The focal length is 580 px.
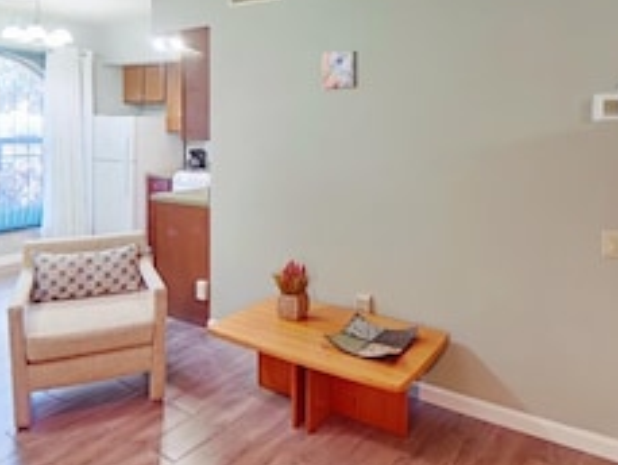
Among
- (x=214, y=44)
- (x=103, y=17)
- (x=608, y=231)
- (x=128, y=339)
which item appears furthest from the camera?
(x=103, y=17)

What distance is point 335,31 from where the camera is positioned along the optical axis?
3.11m

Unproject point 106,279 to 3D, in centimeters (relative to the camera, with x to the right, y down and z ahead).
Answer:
(-114, 25, 332)

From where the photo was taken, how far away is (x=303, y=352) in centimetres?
275

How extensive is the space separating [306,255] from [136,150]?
3.04m

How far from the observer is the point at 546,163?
8.55 feet

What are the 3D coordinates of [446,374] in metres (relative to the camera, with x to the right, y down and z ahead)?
(0.69, 0.70, 3.04)

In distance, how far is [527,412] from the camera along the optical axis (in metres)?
2.82

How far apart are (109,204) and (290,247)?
3273mm

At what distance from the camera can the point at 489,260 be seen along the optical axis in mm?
2823

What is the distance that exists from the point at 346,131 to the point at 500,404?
1572mm

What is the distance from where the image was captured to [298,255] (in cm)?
348

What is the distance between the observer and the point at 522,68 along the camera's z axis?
2.60 metres

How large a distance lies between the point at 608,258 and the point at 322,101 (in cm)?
163

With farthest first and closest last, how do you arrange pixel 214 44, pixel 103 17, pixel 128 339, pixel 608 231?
pixel 103 17 → pixel 214 44 → pixel 128 339 → pixel 608 231

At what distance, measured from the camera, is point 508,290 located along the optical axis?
279 centimetres

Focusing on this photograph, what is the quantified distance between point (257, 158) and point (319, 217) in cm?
57

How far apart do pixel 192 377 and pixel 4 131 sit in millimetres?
3860

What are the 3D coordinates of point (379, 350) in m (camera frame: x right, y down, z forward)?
(0.31, 0.51, 2.69)

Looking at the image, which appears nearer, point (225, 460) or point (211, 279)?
point (225, 460)

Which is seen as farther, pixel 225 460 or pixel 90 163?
pixel 90 163

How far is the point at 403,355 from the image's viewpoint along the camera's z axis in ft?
8.88

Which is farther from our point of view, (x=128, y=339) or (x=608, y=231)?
(x=128, y=339)
